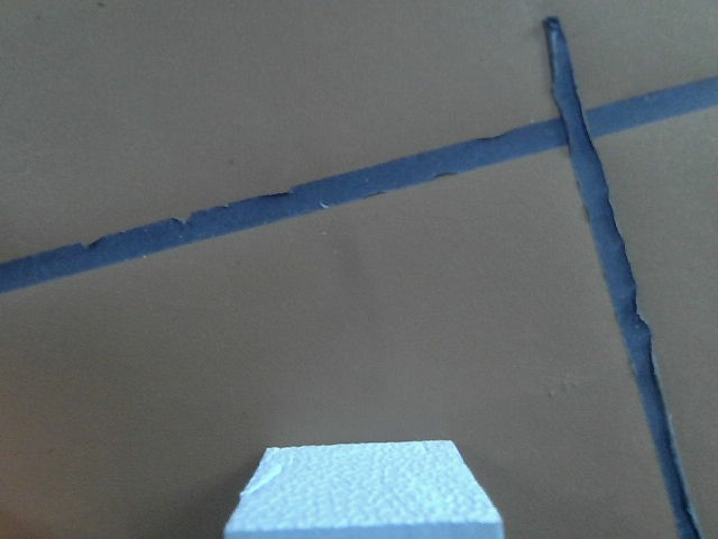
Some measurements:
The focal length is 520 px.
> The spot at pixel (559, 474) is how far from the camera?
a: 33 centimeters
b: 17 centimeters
b
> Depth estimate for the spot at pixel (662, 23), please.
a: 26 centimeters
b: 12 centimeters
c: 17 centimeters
c
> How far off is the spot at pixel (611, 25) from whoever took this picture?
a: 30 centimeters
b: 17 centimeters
b
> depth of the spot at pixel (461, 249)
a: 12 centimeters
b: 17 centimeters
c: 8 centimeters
b
